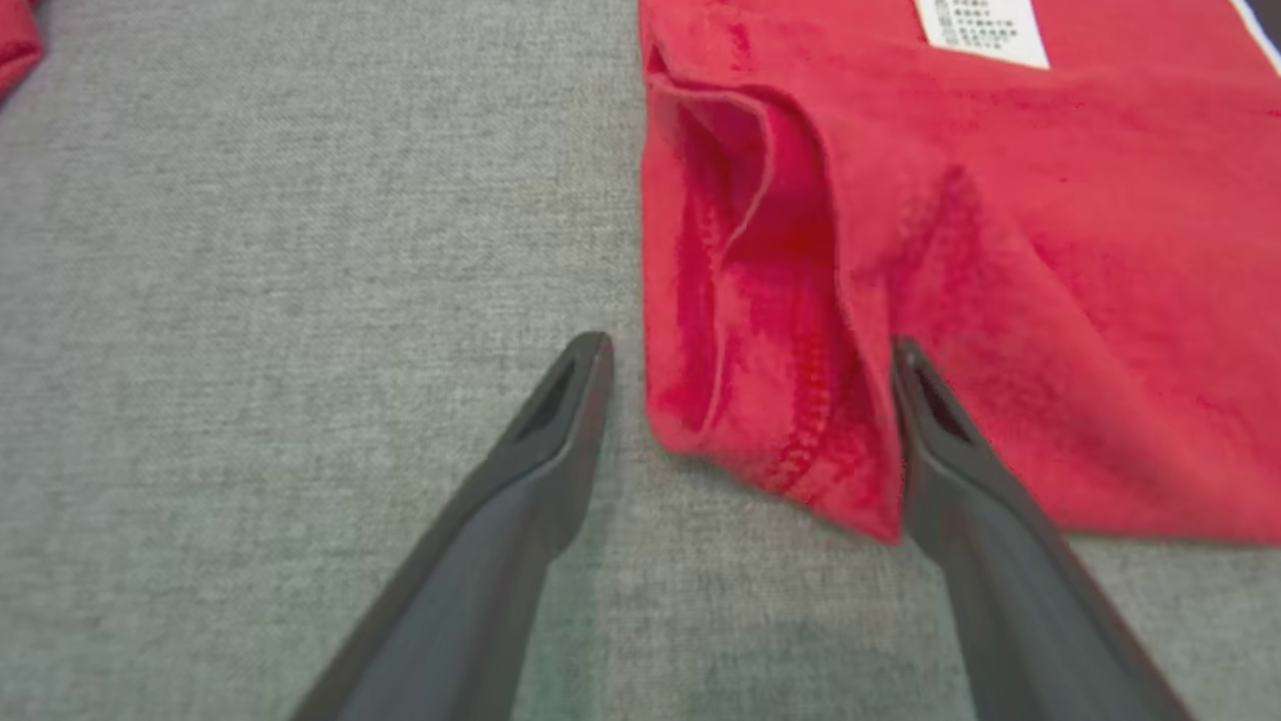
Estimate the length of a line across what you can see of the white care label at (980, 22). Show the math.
Physical span: about 2.5 cm
Edges: (922, 21), (1035, 23)
Apparent span = sqrt((1035 - 922)^2 + (23 - 21)^2) = 113 px
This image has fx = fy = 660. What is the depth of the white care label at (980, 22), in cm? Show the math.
Depth = focal length * physical span / apparent span = 660 * 2.5 / 113 = 14.6 cm
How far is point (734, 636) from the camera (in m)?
0.09
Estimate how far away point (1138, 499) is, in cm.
9.6
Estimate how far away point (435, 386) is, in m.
0.10
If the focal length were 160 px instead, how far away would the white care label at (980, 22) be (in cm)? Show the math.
Depth = focal length * physical span / apparent span = 160 * 2.5 / 113 = 3.5 cm
